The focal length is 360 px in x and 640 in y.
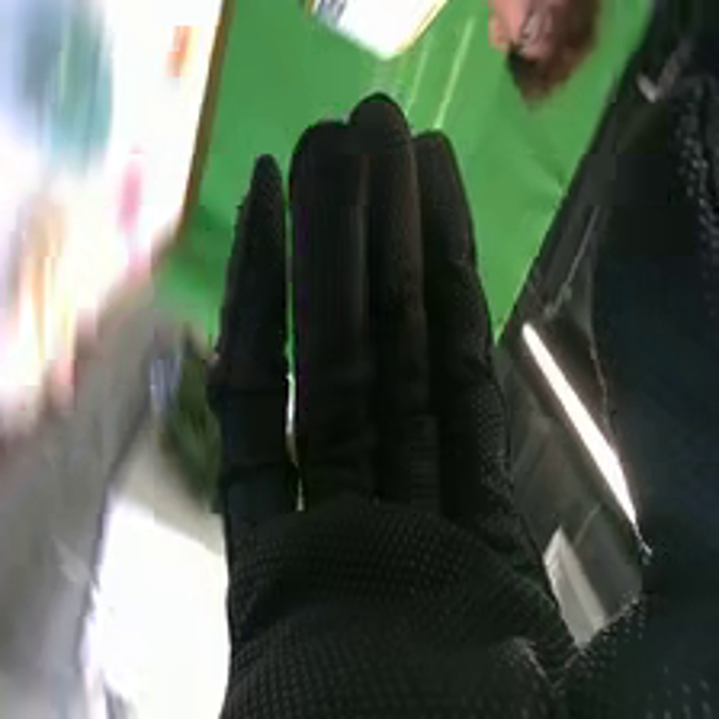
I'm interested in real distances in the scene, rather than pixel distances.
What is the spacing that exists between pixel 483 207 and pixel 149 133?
1.173 meters

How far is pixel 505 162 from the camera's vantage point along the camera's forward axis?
4.047ft

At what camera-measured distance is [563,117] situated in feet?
3.910

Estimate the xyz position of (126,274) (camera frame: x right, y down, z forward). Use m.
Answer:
(-0.194, -0.038, 0.295)

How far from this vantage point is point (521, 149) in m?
1.221

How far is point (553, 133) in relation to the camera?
1.206m

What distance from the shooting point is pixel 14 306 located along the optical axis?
185 mm

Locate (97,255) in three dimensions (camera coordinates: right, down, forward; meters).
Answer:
(-0.182, -0.039, 0.247)

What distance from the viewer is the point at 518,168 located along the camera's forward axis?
1.239 metres

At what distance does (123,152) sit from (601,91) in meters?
1.375

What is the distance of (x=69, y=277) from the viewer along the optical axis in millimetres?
222

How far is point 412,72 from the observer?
1135mm

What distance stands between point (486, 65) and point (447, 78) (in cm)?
12.4

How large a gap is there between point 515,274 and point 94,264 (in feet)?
4.366

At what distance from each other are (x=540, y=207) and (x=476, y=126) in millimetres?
292

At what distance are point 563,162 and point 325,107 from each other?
82.0cm

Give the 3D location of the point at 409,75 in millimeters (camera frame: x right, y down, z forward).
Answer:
(145, -497, 1135)

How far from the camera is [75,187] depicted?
8.17 inches
